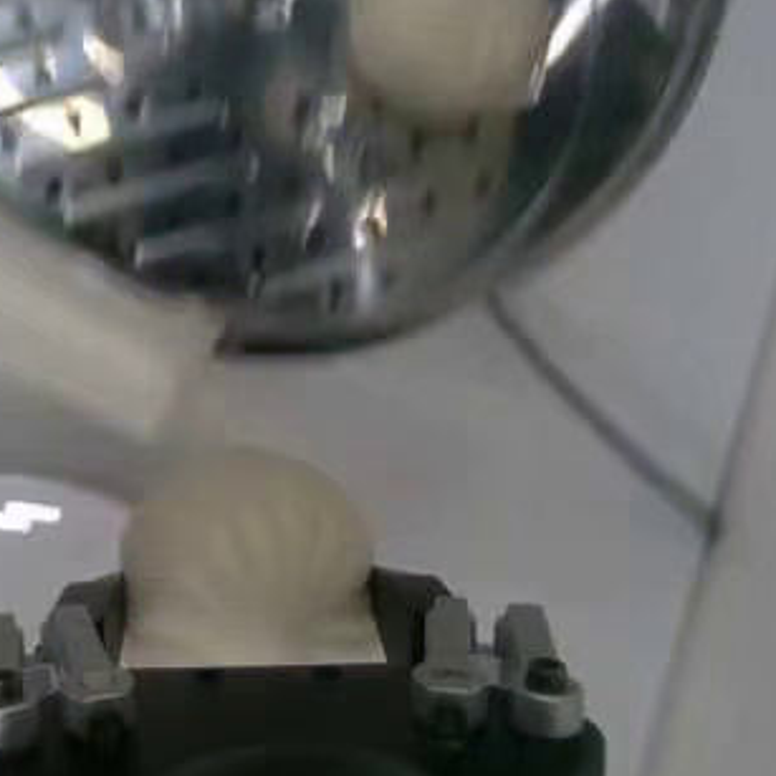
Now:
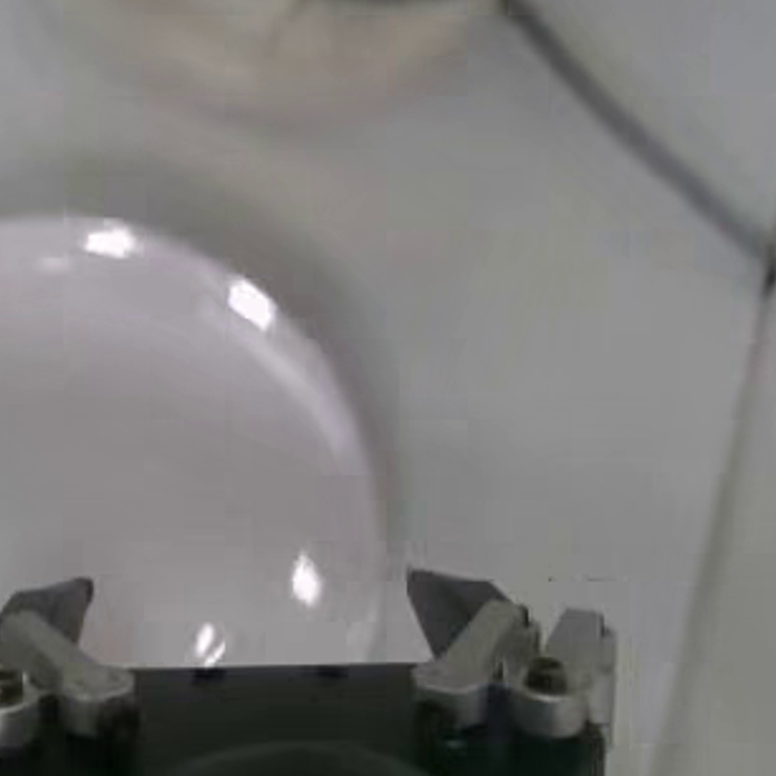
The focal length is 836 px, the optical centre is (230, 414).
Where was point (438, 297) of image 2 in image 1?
[376, 537]
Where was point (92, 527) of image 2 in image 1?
hidden
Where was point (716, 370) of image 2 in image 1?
[655, 614]
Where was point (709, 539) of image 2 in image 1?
out of view
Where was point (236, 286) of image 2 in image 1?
hidden
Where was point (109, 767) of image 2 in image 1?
on the gripper
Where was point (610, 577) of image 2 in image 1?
out of view
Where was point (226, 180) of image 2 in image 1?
[178, 423]
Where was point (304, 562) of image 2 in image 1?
out of view
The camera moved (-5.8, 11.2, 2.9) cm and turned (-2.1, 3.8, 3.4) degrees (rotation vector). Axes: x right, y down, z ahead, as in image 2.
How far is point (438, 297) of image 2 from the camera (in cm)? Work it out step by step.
Same point in image 1: (376, 537)
Lens distortion: small
With the camera's turn undone = (376, 537) rotated by (2.1, -3.8, -3.4) degrees = (325, 498)
Disparity in y = 498 − 297 = 201 px
Pixels from centre = 498 − 414 = 84 px
Depth = (focal length × move down − pixels from centre × move ahead) ÷ disparity = (836 × 11.2 − 84 × 2.9) ÷ 201 = (9363.2 − 243.6) ÷ 201 = 9119.6 ÷ 201 = 45.4 cm
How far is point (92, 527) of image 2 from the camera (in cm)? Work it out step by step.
Same point in image 1: hidden, so can't triangulate
Estimated depth ≈ 40.8 cm
